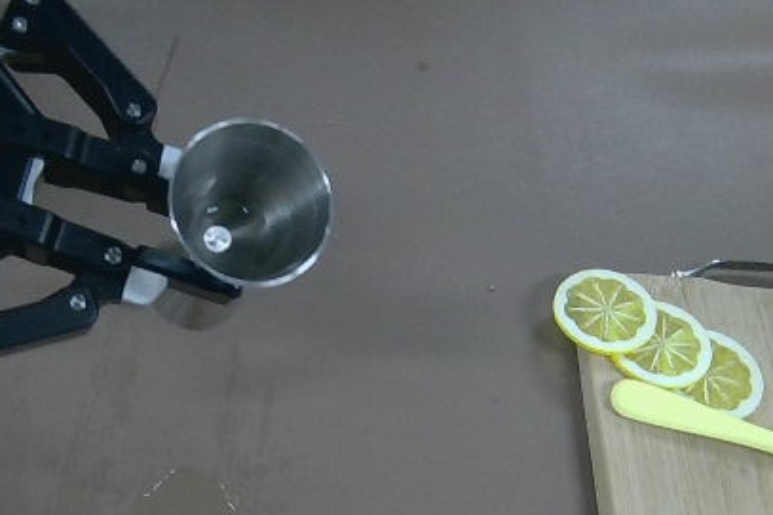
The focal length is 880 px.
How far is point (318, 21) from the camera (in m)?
0.64
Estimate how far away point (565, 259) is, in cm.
55.8
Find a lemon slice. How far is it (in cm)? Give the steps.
Pixel: (604, 308)
Opposite edges: (553, 312), (654, 312)
Apparent span = 654 - 553 = 101 px
True span ≈ 5.8 cm
Distance from the camera = focal length · true span / apparent span = 880 · 5.8 / 101 = 50.5 cm
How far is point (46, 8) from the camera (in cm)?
28.2
